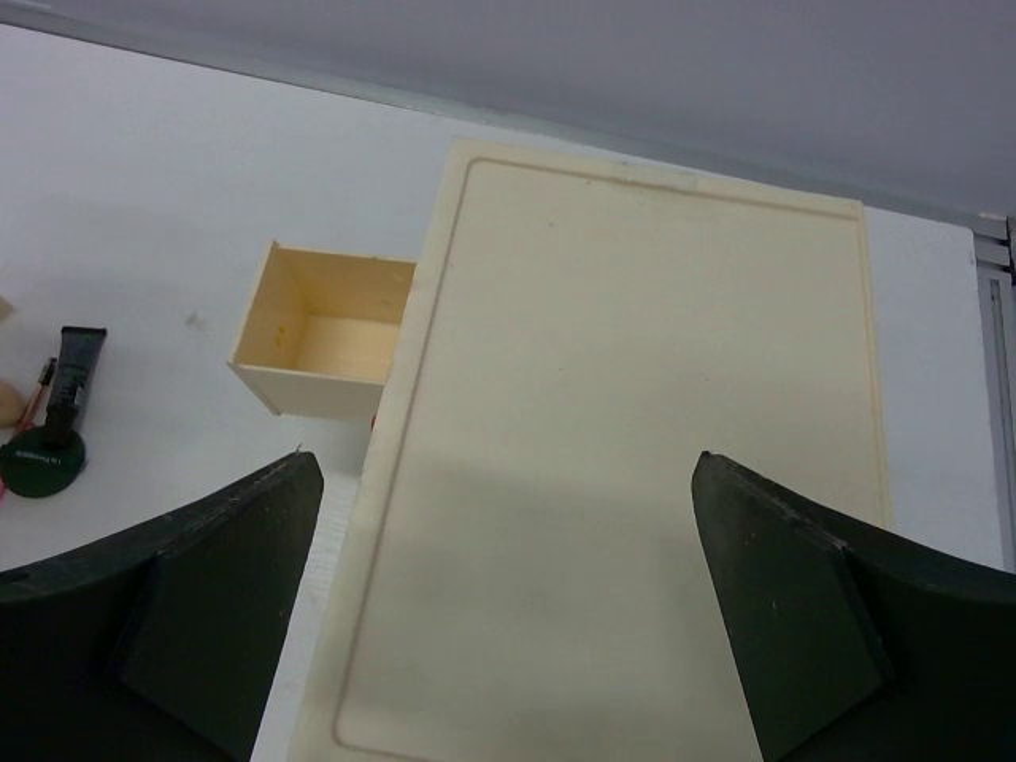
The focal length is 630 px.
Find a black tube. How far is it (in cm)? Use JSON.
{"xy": [80, 342], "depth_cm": 45.9}
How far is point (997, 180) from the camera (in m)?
0.530
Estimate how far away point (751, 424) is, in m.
0.206
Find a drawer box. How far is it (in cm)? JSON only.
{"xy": [319, 329], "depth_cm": 38.3}
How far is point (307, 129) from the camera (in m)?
0.559
